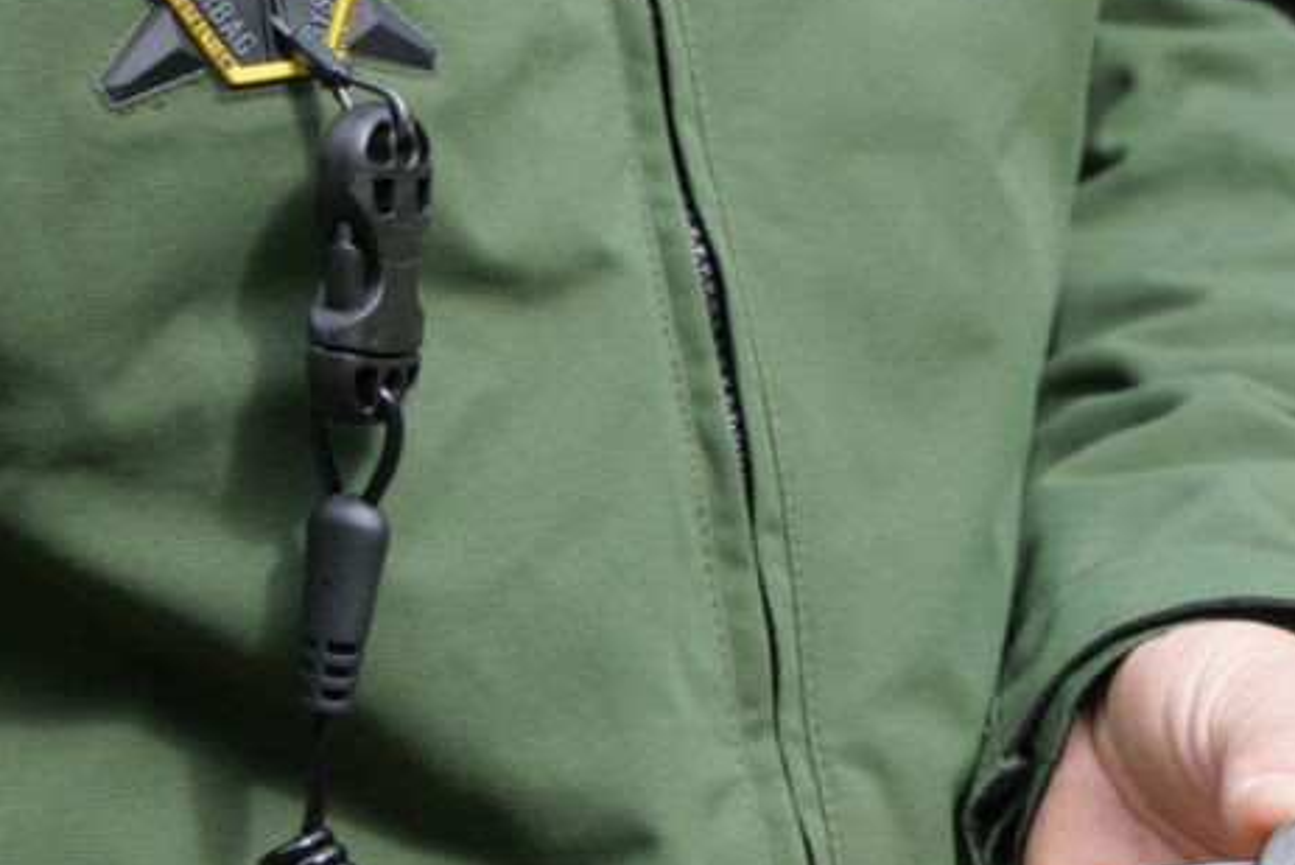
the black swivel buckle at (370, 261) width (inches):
0.7
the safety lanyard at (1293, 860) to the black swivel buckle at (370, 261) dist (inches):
8.5
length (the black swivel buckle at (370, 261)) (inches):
2.4
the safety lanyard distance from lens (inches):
35.8
